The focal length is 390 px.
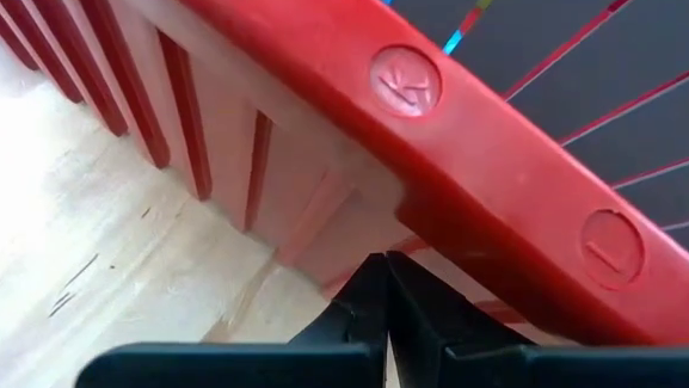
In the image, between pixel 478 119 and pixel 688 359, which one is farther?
pixel 478 119

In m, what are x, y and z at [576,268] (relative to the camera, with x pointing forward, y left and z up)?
(0.062, -0.038, -0.012)

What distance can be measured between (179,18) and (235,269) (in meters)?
0.17

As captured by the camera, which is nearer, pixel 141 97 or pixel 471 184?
pixel 471 184

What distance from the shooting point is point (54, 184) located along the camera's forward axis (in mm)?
217

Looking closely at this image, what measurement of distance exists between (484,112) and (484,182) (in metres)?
0.01

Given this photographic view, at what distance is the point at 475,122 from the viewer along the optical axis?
62mm

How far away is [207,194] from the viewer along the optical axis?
0.22 meters

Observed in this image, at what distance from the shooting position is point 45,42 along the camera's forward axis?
0.568ft

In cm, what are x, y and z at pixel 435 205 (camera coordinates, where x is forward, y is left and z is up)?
(6.6, -1.6, -0.2)

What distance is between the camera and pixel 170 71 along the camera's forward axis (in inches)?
3.96

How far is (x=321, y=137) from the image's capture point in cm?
7.2

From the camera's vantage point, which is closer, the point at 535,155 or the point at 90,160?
the point at 535,155

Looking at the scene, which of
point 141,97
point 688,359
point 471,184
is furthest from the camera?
point 141,97

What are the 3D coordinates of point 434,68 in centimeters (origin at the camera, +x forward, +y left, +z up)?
(6.1, -1.4, 2.0)

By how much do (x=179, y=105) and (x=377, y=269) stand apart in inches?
3.06

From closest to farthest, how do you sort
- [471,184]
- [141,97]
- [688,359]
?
[688,359]
[471,184]
[141,97]

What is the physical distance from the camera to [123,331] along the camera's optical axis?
204mm

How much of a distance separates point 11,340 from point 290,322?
0.14 metres

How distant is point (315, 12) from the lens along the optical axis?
61mm

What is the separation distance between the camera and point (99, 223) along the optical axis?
0.712 feet

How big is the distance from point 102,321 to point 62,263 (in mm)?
38
